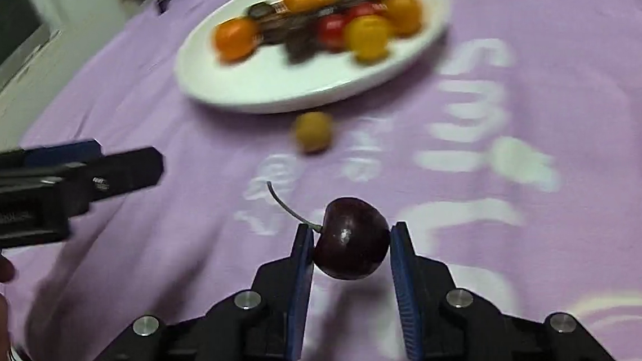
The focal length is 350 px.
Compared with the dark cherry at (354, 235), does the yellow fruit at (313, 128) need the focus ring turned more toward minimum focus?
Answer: no
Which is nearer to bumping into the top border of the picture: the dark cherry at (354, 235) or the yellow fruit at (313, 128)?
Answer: the yellow fruit
